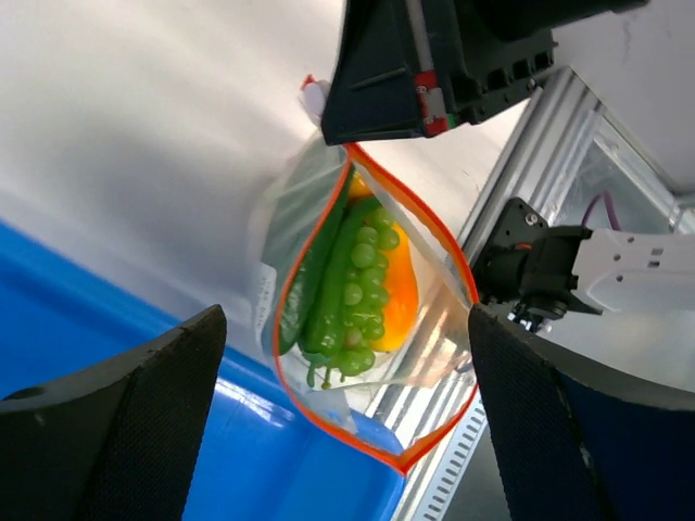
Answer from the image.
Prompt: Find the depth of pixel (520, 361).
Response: ~102 millimetres

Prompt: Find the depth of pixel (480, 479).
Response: ~510 millimetres

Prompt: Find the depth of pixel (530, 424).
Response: ~97 millimetres

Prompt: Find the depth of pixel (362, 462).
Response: ~370 millimetres

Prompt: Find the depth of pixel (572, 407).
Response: ~79 millimetres

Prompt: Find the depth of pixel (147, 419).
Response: ~91 millimetres

